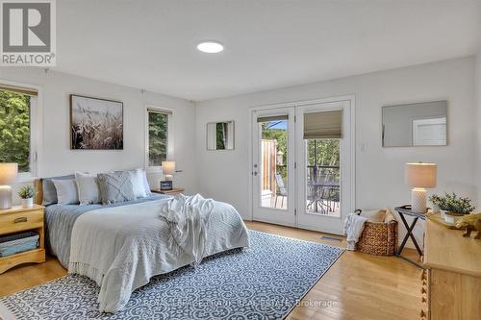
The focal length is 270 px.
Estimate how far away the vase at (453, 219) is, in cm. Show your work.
Edges: (443, 213), (463, 215)
Actual size ≈ 14.0 cm
Apparent size = √((463 - 443)² + (215 - 213)²) = 20 px
Depth = focal length × actual size / apparent size = 270 × 14.0 / 20 = 189.0 cm
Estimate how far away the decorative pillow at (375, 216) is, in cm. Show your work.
Edges: (361, 215), (385, 215)
Actual size ≈ 33.1 cm
Apparent size = 385 - 361 = 24 px
Depth = focal length × actual size / apparent size = 270 × 33.1 / 24 = 372.4 cm
